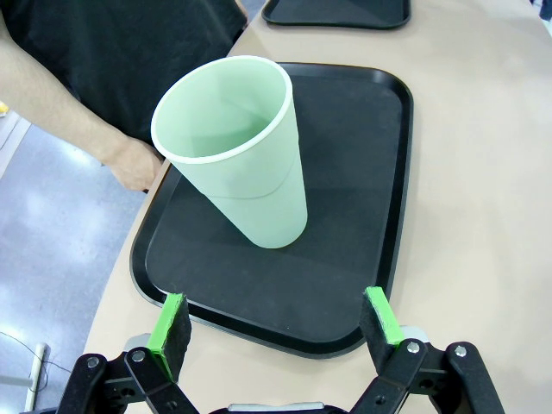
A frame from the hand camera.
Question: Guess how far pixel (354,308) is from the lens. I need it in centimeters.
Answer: 25.4 cm

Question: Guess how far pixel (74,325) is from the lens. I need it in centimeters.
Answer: 128.1 cm

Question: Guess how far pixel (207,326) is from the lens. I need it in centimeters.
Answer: 27.8 cm

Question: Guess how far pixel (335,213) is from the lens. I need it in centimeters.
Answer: 29.8 cm

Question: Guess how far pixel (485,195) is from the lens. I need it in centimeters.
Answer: 27.1 cm

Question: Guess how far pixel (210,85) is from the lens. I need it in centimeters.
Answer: 19.4 cm

